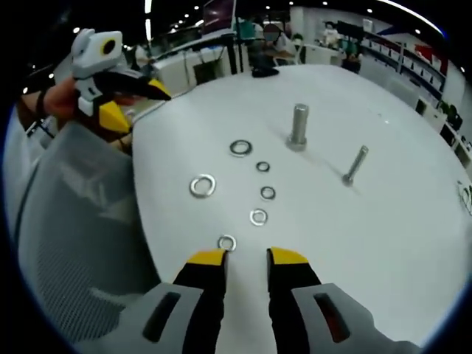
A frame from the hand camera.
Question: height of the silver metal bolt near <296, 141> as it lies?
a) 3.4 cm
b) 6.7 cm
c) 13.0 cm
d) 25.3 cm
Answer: b) 6.7 cm

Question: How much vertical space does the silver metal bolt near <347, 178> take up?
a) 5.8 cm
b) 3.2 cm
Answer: a) 5.8 cm

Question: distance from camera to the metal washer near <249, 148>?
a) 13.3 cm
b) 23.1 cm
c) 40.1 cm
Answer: b) 23.1 cm

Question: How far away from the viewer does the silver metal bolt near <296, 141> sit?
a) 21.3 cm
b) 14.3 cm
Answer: a) 21.3 cm

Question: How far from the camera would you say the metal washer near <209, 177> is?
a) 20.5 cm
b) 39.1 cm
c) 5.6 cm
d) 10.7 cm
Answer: a) 20.5 cm

